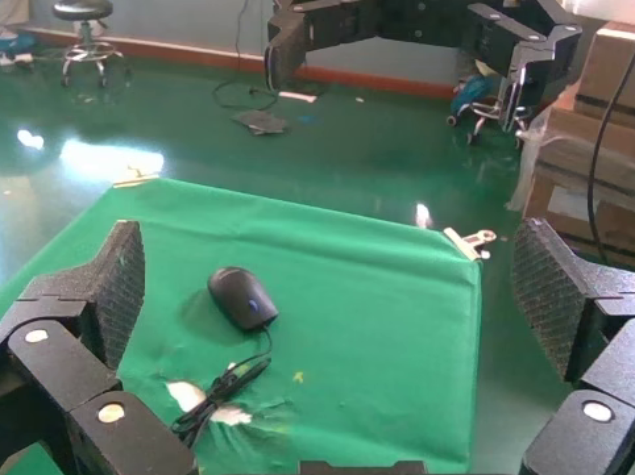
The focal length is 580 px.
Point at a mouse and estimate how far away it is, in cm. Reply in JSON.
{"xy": [240, 298], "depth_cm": 67.5}
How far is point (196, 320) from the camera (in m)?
0.678
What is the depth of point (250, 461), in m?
0.536
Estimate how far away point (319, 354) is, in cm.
64.3
